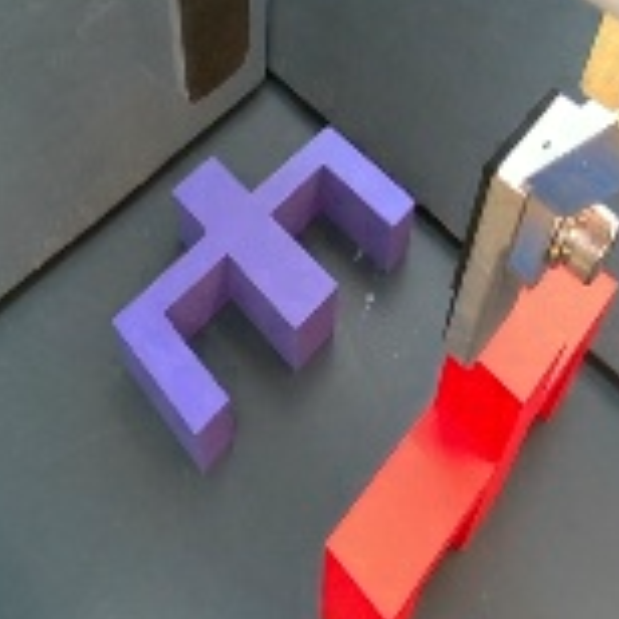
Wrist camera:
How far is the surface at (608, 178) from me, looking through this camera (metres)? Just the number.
0.103

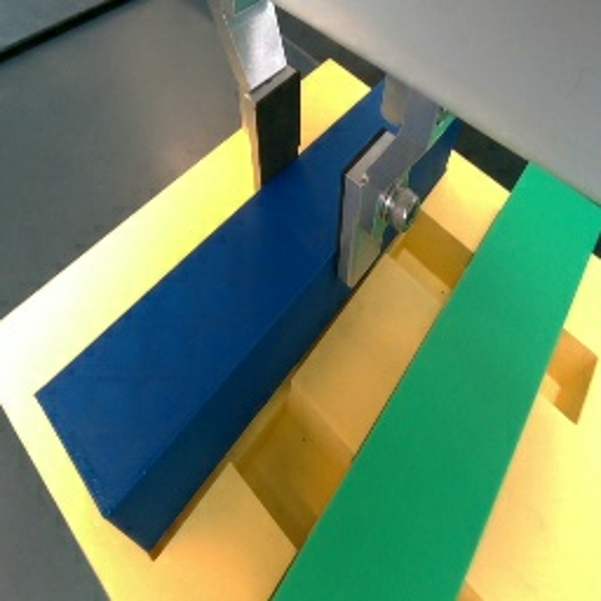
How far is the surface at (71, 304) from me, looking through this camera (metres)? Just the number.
0.152

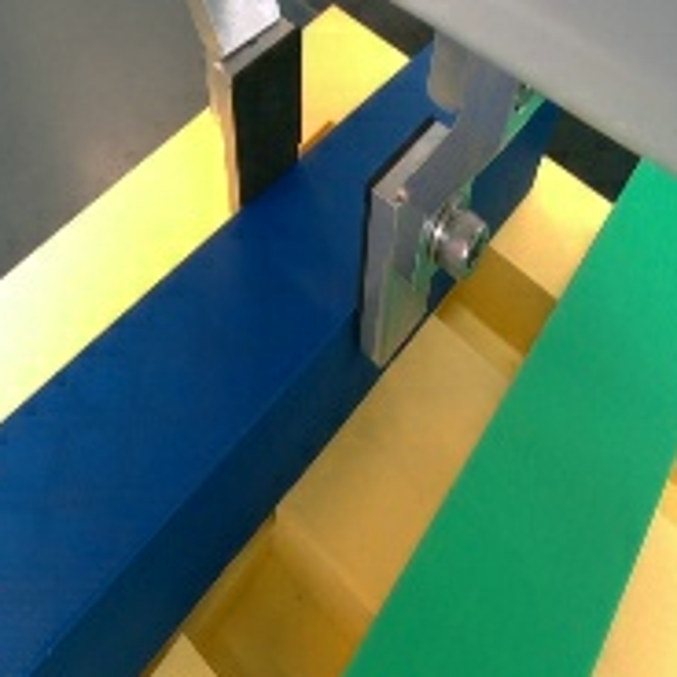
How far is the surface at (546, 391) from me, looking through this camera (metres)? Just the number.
0.141

